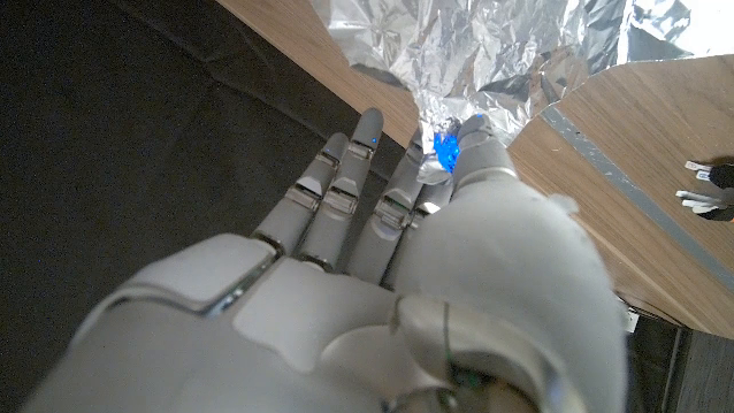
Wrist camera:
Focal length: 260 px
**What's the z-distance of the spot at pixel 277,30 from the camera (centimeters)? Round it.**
The depth is 42 cm.

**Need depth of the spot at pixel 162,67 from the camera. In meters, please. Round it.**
Roughly 0.44 m.

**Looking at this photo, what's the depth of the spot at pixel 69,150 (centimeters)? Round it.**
About 40 cm.

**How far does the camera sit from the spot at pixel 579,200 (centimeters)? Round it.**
Estimated at 36 cm.

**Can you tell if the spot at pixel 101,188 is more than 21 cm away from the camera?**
Yes

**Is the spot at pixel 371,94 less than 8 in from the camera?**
No

